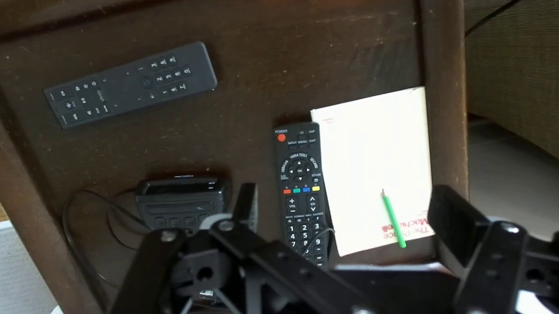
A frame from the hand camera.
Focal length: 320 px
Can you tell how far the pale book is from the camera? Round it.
36 centimeters
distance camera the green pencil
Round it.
38 centimeters
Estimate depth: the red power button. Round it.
34 centimeters
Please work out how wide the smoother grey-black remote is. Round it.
5 centimeters
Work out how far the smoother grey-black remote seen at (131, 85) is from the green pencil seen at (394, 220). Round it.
33 centimeters
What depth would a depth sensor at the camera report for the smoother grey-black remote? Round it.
33 centimeters
